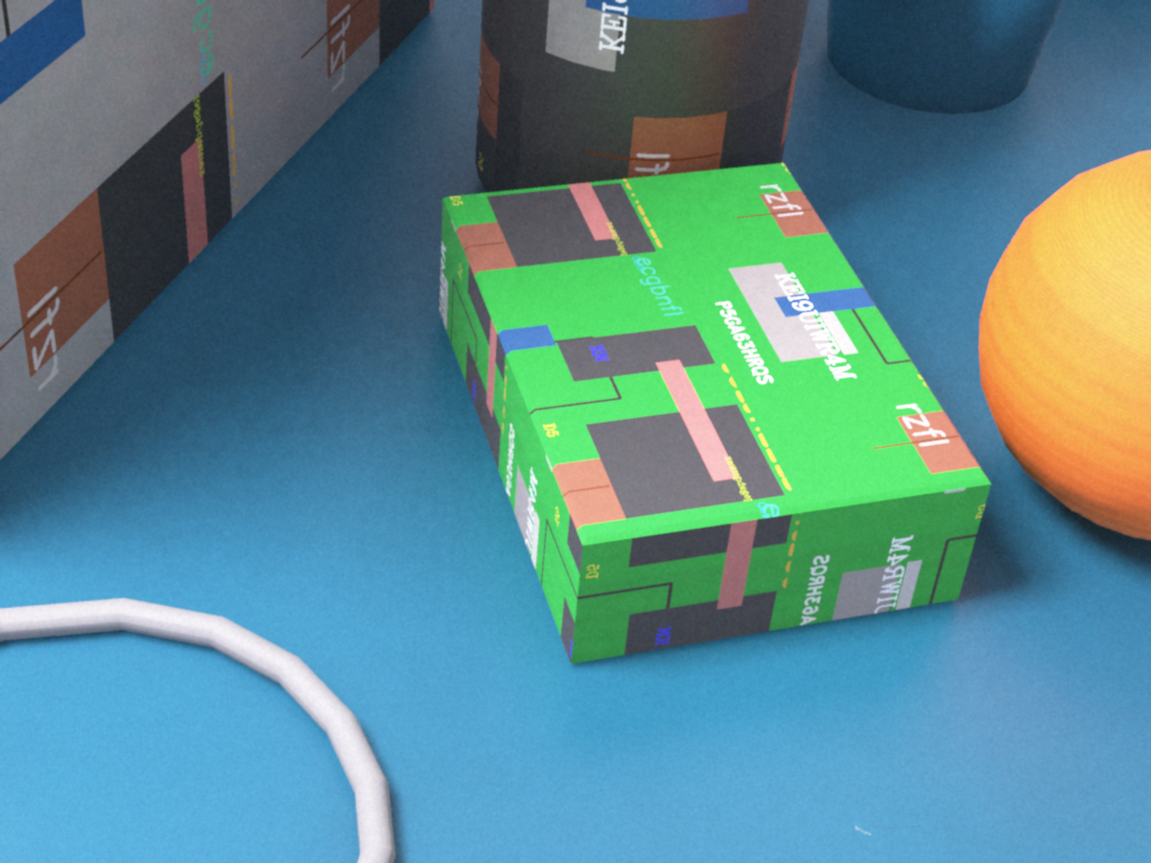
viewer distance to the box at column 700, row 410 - 11.9 inches
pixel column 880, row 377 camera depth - 12.3 inches
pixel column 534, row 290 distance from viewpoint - 12.8 inches
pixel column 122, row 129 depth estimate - 12.9 inches
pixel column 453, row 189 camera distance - 15.5 inches
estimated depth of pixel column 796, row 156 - 16.2 inches
